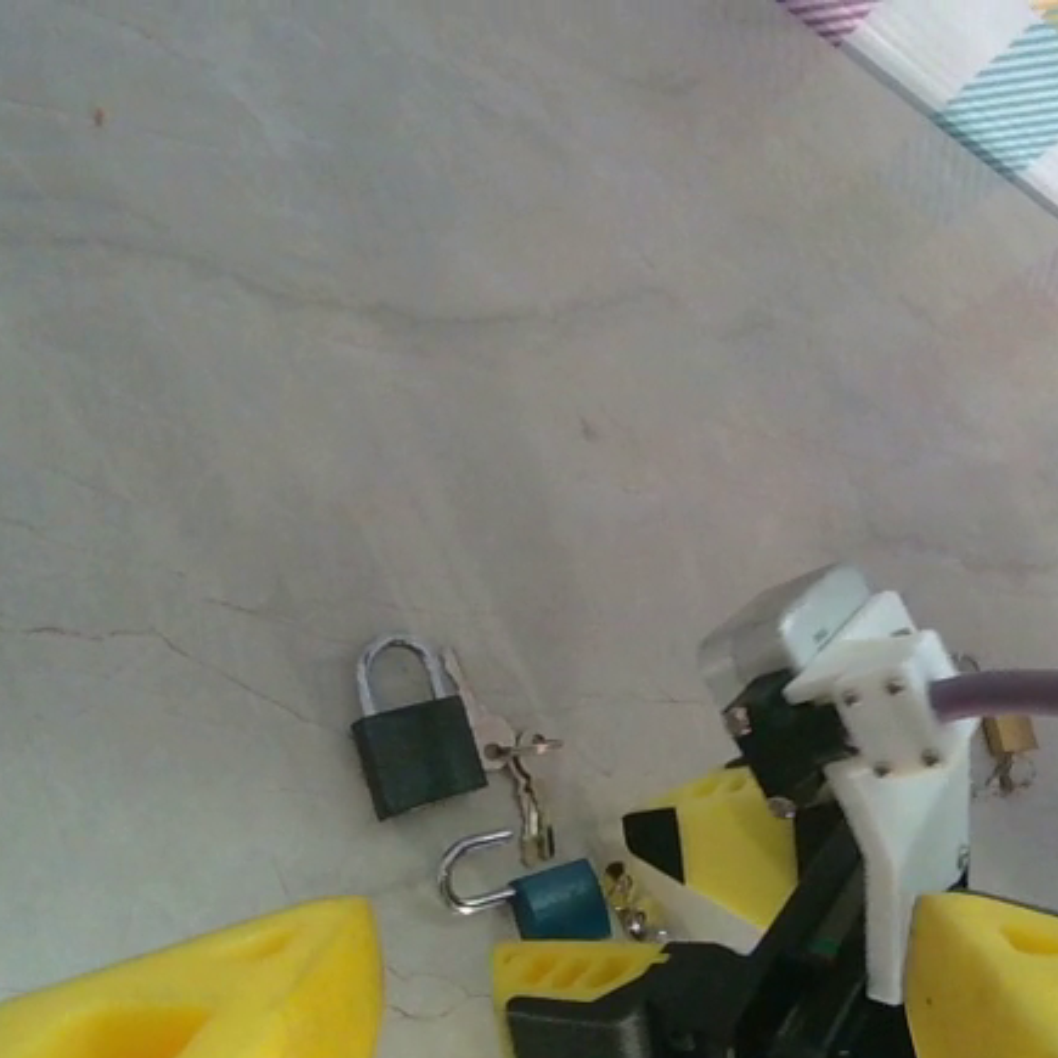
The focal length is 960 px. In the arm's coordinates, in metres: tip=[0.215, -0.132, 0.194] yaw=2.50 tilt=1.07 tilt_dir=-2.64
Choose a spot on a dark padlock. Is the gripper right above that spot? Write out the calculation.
Dark padlock: pixel (419, 755)
Spot straight below the gripper: (186, 1019)
Offset right in the image ≈ 0.044 m
Offset up in the image ≈ 0.068 m
Image right, in the arm's axes = (cos(yaw), sin(yaw)) = (cos(2.50), sin(2.50)) = (-0.801, 0.598)
Image up, in the arm's axes = (-sin(yaw), cos(yaw)) = (-0.598, -0.801)
Move = offset right × image right + offset up × image up = 0.044 × (-0.801, 0.598) + 0.068 × (-0.598, -0.801) = (-0.076, -0.028) m
Goal = tip + move = (0.215, -0.132) + (-0.076, -0.028) = (0.139, -0.160) m
Length of the move = √((-0.076)² + (-0.028)²) = 0.081 m
Lined up (within 0.02 m)? 0.081 ≥ 0.02, so no
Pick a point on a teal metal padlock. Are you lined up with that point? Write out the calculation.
Teal metal padlock: pixel (555, 901)
Spot straight below the gripper: (186, 1019)
Offset right in the image ≈ 0.090 m
Offset up in the image ≈ 0.033 m
Image right, in the arm's axes = (cos(yaw), sin(yaw)) = (cos(2.50), sin(2.50)) = (-0.801, 0.598)
Image up, in the arm's axes = (-sin(yaw), cos(yaw)) = (-0.598, -0.801)
Move = offset right × image right + offset up × image up = 0.090 × (-0.801, 0.598) + 0.033 × (-0.598, -0.801) = (-0.092, 0.027) m
Goal = tip + move = (0.215, -0.132) + (-0.092, 0.027) = (0.123, -0.105) m
Length of the move = √((-0.092)² + 0.027²) = 0.096 m
Lined up (within 0.02 m)? 0.096 ≥ 0.02, so no
